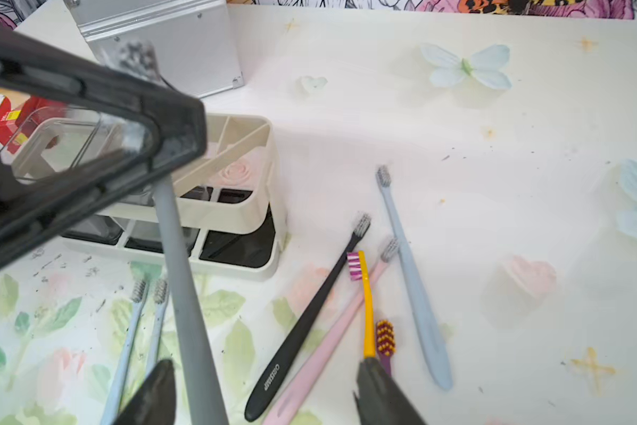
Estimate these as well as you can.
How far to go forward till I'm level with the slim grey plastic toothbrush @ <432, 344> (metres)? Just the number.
0.124
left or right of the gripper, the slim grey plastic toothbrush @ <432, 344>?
right
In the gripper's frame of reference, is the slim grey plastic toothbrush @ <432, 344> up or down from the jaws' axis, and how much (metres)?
down: 0.141
